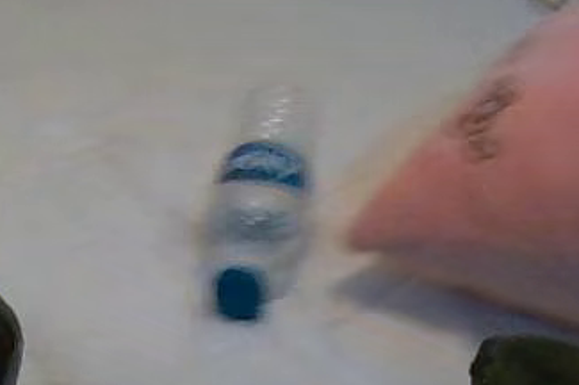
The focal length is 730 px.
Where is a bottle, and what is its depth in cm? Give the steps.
Position in the image: (255, 198)
Opposite edges: (209, 201), (309, 208)
Size in the image = √((309 - 209)² + (208 - 201)²) = 100 px
Actual size ≈ 5.8 cm
Depth = focal length · actual size / size in the image = 730 · 5.8 / 100 = 42.3 cm
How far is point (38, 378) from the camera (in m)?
0.36
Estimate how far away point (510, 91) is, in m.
0.36
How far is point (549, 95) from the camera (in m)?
0.34
